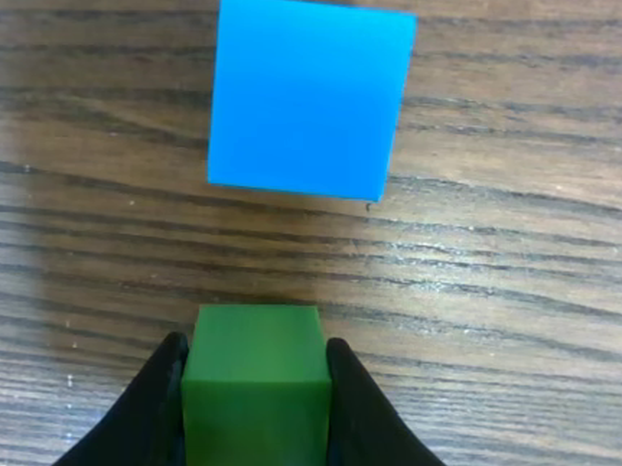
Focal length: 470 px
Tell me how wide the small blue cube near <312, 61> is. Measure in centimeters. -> 2.6 centimeters
